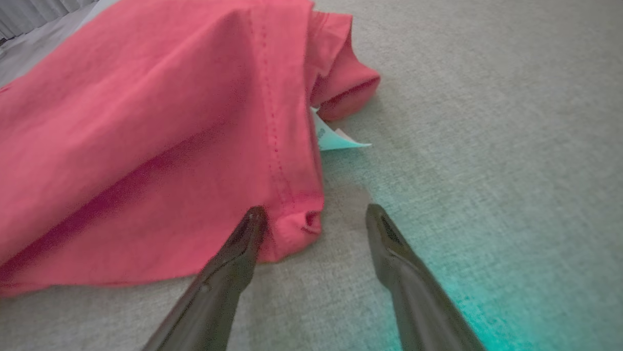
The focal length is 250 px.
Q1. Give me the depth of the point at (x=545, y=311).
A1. 0.071 metres

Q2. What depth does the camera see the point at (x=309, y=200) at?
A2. 0.103 metres

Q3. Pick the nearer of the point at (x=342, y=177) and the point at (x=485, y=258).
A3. The point at (x=485, y=258)

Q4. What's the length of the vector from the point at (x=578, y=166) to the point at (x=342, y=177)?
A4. 0.094 metres

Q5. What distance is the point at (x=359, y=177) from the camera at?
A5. 0.108 metres

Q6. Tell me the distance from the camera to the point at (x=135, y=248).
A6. 0.102 metres

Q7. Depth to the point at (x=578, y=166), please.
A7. 0.096 metres

